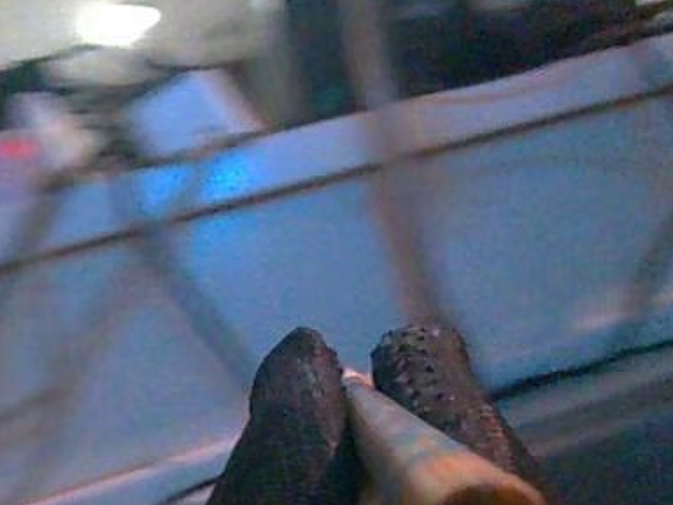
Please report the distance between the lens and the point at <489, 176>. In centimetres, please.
50.2 cm
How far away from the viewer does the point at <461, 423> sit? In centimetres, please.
7.2 cm
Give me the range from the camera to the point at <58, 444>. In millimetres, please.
455 mm
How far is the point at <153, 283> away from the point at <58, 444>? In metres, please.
0.127 m
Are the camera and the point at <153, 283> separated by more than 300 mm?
yes
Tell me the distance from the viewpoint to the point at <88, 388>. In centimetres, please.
45.4 cm
